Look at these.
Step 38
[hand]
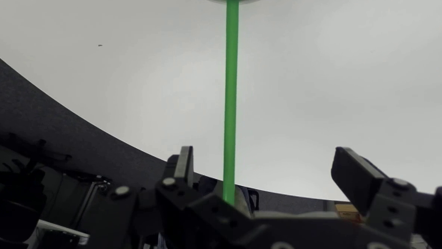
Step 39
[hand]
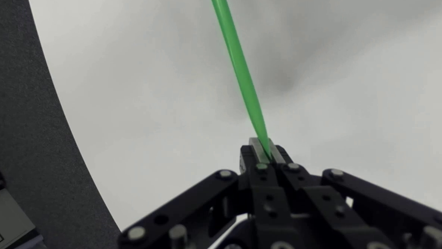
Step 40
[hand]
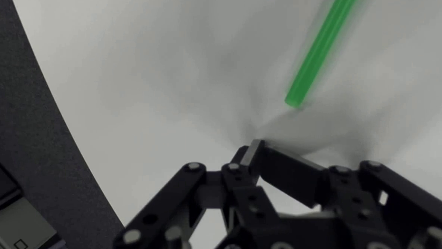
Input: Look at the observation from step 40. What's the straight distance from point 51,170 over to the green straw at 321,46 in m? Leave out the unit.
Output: 2.214
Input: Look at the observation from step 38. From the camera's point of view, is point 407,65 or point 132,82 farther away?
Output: point 132,82
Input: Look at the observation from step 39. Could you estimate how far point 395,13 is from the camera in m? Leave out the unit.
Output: 0.144
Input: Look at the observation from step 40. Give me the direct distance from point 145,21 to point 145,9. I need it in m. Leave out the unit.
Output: 0.007
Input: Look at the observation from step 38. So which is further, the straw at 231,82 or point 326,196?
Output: point 326,196
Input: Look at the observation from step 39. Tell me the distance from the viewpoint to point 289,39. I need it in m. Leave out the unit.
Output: 0.171
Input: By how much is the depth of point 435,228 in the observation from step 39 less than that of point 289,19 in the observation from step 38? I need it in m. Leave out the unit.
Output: 0.205
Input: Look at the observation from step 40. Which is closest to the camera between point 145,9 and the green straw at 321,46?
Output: green straw at 321,46
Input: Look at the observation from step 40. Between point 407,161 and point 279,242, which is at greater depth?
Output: point 407,161
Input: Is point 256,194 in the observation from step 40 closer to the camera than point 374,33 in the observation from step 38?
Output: Yes
